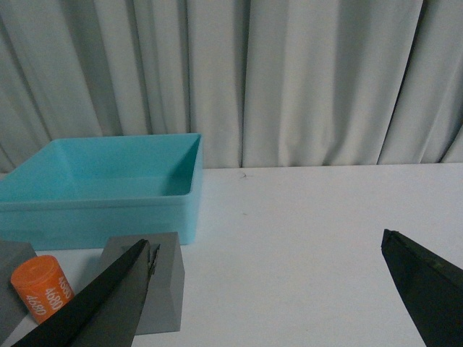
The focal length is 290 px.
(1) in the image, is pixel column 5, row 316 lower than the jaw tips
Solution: yes
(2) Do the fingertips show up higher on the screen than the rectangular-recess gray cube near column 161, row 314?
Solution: yes
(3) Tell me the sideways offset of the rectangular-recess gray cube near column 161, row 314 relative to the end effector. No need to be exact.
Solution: 9 centimetres left
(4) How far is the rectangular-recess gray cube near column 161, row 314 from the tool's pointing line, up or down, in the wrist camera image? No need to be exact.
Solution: 23 centimetres down
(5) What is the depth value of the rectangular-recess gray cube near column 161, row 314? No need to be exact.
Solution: 33 centimetres
